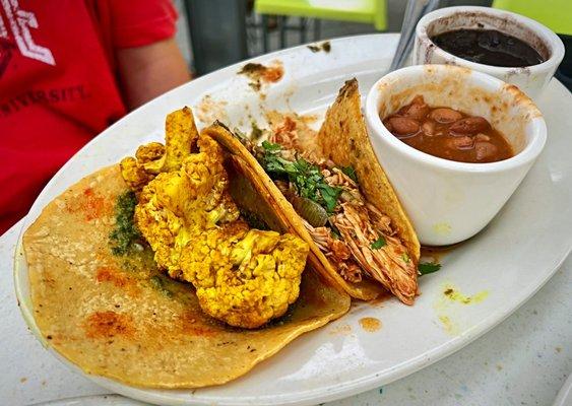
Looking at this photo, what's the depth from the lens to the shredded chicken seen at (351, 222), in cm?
31.2 cm
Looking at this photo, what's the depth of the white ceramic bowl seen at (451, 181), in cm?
29.0 cm
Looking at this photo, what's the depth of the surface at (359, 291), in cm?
29.8 cm
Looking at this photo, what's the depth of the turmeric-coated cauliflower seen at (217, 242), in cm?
29.0 cm
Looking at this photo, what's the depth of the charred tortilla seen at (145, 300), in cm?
29.1 cm
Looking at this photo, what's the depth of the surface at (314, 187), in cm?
32.0 cm
